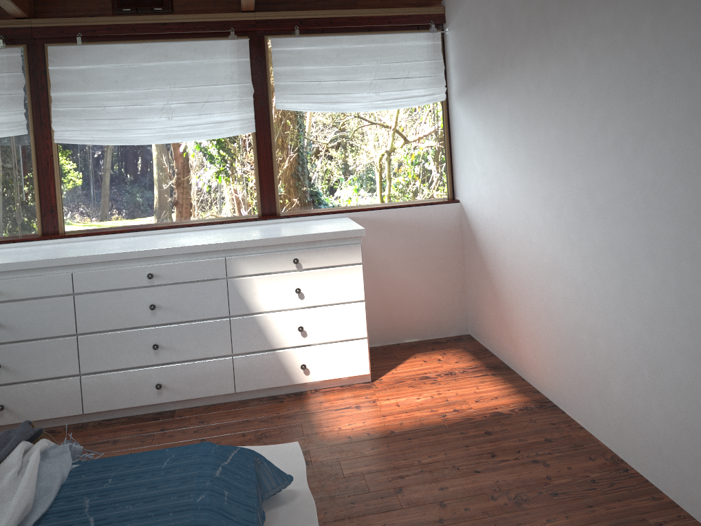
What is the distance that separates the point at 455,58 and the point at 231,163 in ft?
5.38

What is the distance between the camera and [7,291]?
312 cm

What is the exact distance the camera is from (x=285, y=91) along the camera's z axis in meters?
3.76

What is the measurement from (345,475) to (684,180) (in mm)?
1748

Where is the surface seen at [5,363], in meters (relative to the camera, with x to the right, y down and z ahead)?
(-1.75, 0.50, 3.19)

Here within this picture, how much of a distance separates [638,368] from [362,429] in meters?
1.28

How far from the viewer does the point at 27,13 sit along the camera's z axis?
344cm

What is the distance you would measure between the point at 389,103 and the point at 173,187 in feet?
5.00

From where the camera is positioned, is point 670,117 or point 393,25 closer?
point 670,117

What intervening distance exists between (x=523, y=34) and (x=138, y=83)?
232 cm

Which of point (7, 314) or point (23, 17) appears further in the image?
point (23, 17)

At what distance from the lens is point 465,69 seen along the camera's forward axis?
12.1 feet

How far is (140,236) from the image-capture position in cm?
372

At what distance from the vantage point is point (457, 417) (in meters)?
3.10

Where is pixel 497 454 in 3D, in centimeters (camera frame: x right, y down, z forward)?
(63, 80, 275)

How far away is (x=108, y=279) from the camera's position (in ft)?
10.5

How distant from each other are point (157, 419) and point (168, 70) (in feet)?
6.65

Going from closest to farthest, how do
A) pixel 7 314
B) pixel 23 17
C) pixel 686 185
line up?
pixel 686 185 < pixel 7 314 < pixel 23 17

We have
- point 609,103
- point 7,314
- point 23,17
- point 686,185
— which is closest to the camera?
point 686,185

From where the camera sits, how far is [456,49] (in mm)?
3784

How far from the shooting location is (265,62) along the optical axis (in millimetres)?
3800

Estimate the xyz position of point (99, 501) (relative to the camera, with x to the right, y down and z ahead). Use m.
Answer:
(-0.79, 0.74, 2.05)

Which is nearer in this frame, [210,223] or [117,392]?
[117,392]
